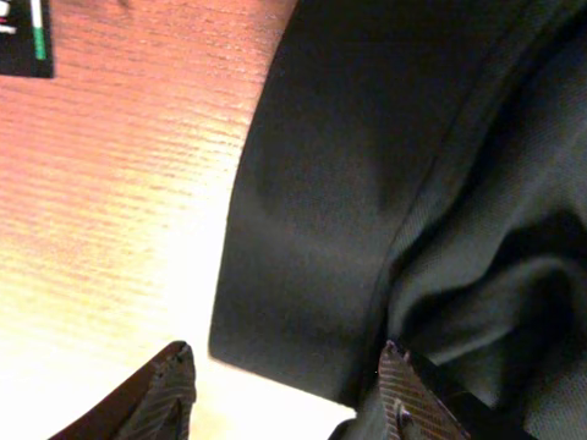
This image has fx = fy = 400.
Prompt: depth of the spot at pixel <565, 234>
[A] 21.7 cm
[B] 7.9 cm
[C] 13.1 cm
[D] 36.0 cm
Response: C

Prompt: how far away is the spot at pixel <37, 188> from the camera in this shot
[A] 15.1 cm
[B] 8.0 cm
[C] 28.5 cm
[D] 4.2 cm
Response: A

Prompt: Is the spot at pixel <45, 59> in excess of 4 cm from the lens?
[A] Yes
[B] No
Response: A

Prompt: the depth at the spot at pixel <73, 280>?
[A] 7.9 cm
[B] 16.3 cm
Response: B

